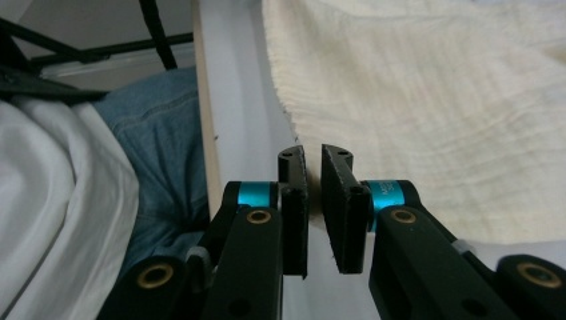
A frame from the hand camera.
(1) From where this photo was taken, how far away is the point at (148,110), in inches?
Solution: Depth: 13.2 in.
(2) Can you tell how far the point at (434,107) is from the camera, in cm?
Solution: Roughly 20.0 cm from the viewpoint.
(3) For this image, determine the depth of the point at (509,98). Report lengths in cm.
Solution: The point at (509,98) sits about 19.8 cm away.
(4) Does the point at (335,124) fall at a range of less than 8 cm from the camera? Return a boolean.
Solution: False
